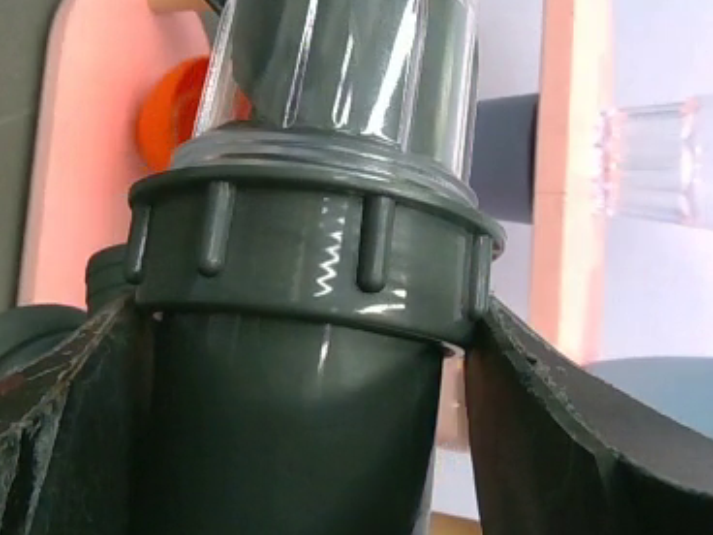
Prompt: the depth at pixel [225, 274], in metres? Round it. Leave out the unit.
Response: 0.11

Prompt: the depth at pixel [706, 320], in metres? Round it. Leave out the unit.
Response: 0.63

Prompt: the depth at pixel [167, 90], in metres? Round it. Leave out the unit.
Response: 0.53

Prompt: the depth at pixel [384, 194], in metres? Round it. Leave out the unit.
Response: 0.11

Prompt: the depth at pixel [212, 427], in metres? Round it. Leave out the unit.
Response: 0.11

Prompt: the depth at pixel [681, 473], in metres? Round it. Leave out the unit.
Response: 0.07

